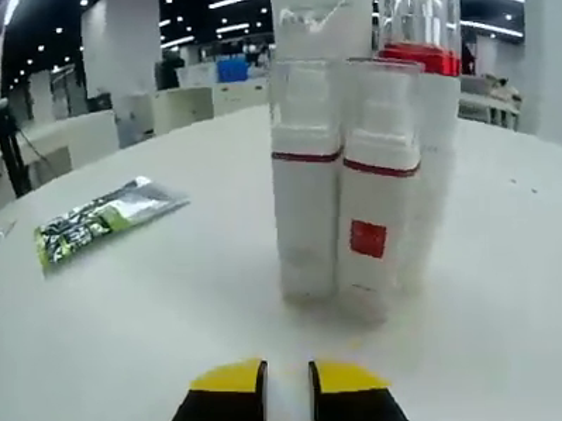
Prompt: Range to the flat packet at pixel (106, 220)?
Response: 261 mm.

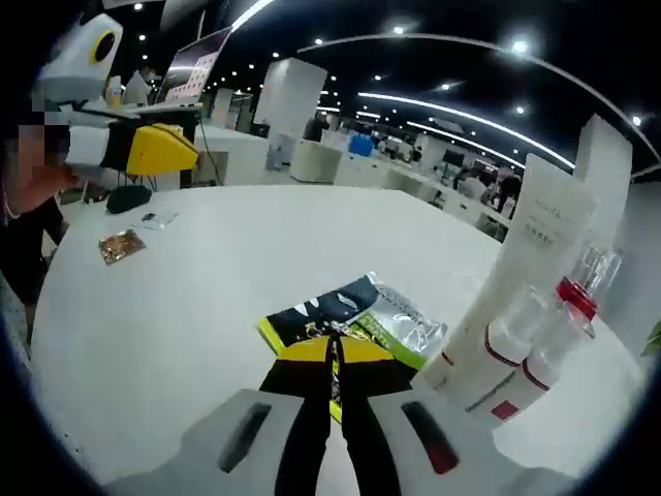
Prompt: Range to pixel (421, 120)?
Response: 4800 mm.

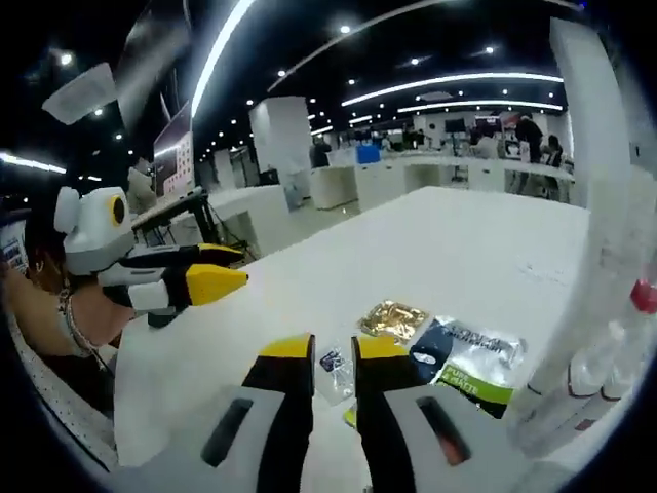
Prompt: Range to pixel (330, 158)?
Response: 3460 mm.

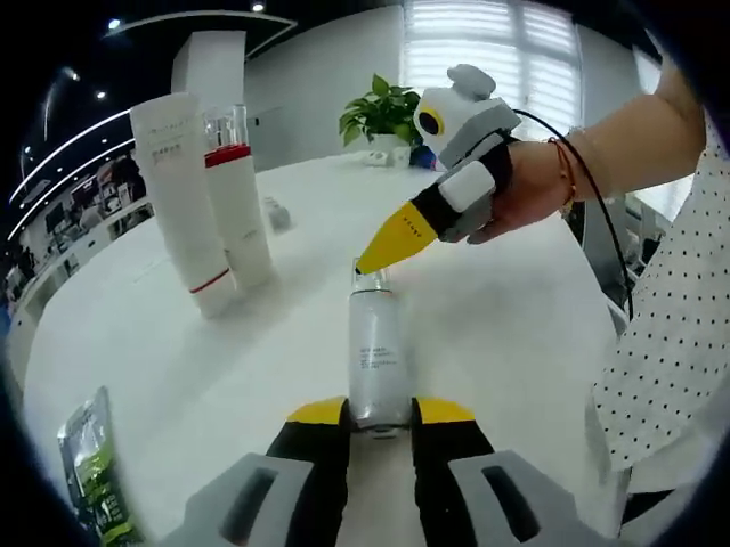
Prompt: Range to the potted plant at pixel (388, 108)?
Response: 679 mm.

